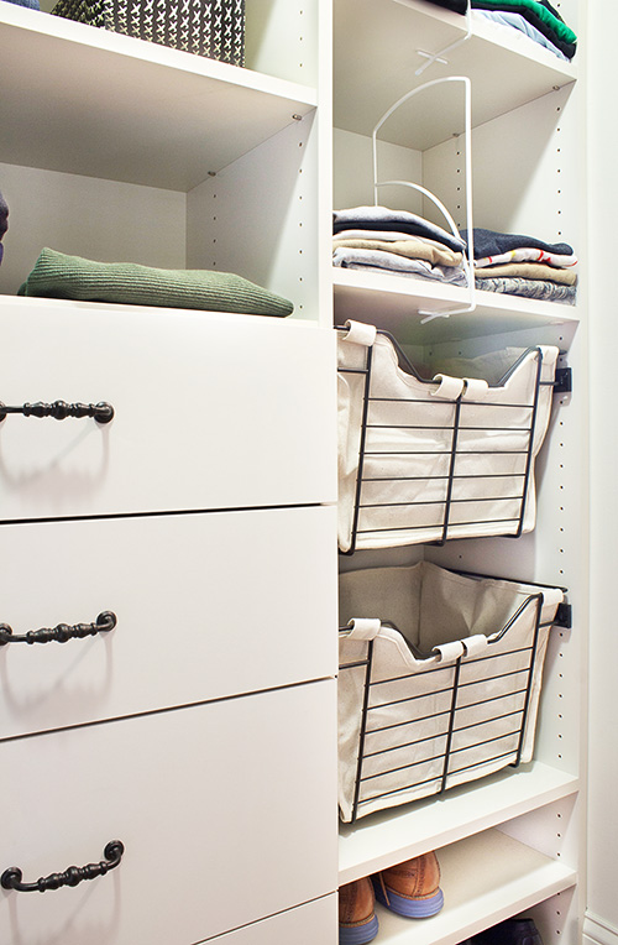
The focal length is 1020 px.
- the green folded sweater at (150, 285) observed depth: 1.5 meters
- the green folded sweater at (150, 285) ↔ the wire basket at (435, 680) distance: 0.9 meters
- lens-to-wire basket frame at (446, 713) distance: 1.9 meters
- the brown leather shoe at (410, 887) z distance from camera: 1.9 meters
- camera-to-pair of shoes at (393, 893) distance: 1.9 meters
- point-to-point distance point (412, 251)–the wire basket frame at (446, 713): 0.9 meters
